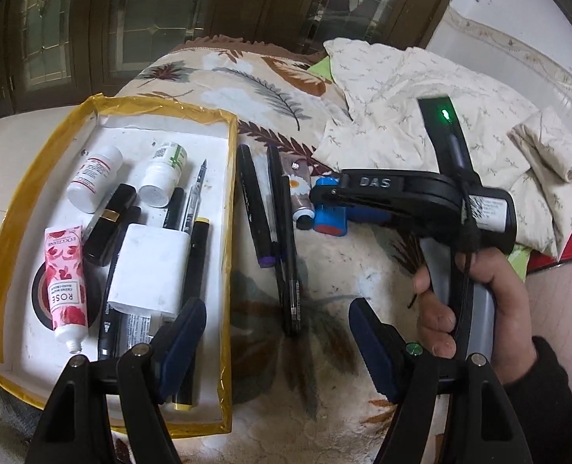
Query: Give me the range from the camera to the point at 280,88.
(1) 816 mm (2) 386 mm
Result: 2
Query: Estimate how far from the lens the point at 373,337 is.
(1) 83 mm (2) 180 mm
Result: 1
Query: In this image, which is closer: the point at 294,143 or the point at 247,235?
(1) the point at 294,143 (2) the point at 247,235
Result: 2
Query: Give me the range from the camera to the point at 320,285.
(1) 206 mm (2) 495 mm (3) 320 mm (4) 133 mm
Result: 1
